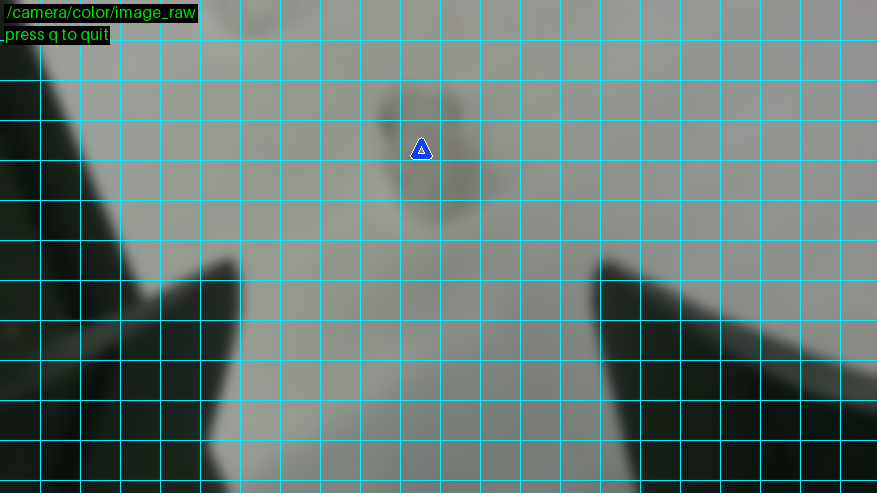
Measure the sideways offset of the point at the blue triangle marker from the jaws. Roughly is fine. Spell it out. Right by two millimetres.
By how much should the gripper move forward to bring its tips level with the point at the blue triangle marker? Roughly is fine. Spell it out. One hundred seventeen millimetres.
